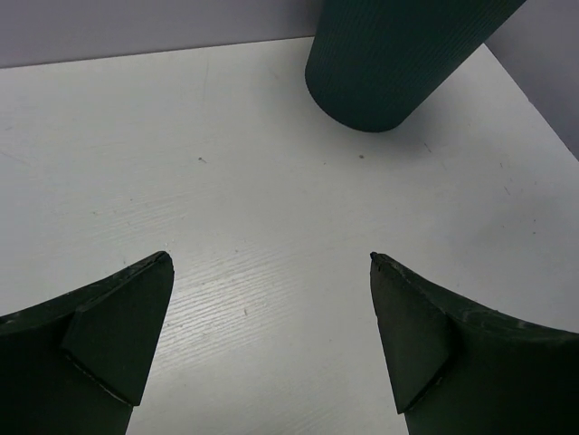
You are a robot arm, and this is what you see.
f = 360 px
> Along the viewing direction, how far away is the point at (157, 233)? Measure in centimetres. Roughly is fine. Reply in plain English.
The point at (157, 233) is at a depth of 36cm.
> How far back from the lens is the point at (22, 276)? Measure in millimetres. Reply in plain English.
Along the camera's viewing axis, the point at (22, 276) is 311mm out.
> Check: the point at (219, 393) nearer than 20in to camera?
Yes.
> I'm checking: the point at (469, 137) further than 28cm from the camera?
Yes.
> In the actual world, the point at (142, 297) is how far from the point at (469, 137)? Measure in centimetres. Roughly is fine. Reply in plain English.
The direct distance between the point at (142, 297) and the point at (469, 137) works out to 55cm.
